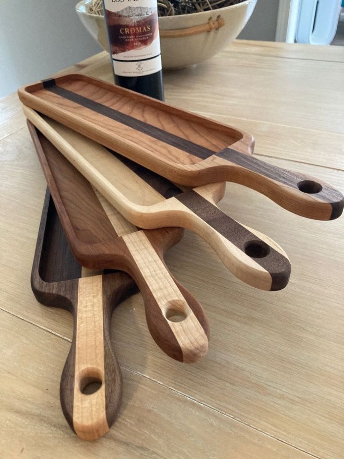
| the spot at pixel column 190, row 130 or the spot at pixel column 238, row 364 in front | the spot at pixel column 238, row 364 |
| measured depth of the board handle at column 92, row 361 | 49.6 centimeters |
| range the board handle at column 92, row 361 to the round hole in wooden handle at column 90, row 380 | 1.6 centimeters |
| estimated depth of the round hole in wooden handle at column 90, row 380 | 49.7 centimeters |
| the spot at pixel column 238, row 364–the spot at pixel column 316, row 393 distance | 6.8 centimeters |
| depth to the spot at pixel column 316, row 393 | 50.5 centimeters |
